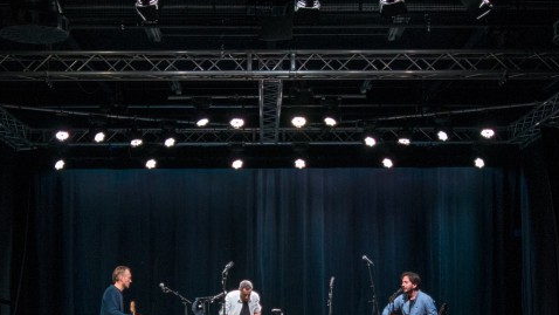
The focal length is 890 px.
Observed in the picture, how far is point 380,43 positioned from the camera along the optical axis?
11.2 meters

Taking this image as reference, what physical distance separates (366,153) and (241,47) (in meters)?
5.75

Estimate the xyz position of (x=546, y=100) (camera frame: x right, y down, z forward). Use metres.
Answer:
(3.80, -0.82, 12.84)

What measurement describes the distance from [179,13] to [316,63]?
3.11 m

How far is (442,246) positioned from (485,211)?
3.23 feet

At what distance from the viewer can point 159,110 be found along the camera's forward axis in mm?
14379

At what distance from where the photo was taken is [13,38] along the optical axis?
7.17m

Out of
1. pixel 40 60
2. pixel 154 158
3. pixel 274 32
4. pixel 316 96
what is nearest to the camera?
pixel 274 32

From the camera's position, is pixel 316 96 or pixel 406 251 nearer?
pixel 316 96

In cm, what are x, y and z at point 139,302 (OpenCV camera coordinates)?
(-246, 255, 1566)

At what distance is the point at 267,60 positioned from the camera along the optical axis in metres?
11.1

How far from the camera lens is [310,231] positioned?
16000 mm

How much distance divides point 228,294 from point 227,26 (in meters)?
4.44

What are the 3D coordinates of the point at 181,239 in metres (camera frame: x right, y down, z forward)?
(-1.75, 1.46, 15.93)

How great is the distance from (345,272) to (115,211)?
4.26 metres

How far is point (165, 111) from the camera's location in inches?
571

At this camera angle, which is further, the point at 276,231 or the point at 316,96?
the point at 276,231

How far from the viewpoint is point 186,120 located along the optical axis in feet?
46.8

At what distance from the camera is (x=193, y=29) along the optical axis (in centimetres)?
992

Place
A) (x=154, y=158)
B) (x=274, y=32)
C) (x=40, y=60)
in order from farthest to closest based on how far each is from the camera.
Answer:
(x=154, y=158), (x=40, y=60), (x=274, y=32)

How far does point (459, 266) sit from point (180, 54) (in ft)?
26.2

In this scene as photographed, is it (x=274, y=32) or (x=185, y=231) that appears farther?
(x=185, y=231)

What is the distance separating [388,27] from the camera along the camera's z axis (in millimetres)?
9137
